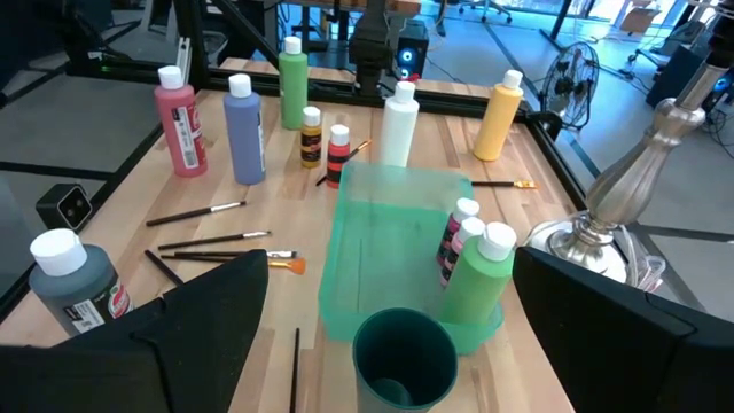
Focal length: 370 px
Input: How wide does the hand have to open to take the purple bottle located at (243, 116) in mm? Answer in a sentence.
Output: Width-wise, the purple bottle located at (243, 116) comes in at 46 mm.
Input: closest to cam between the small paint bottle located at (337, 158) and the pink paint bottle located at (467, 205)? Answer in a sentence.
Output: Of the small paint bottle located at (337, 158) and the pink paint bottle located at (467, 205), the camera is closer to the pink paint bottle.
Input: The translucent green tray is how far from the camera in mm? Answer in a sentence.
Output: The translucent green tray appears at a camera distance of 578 mm.
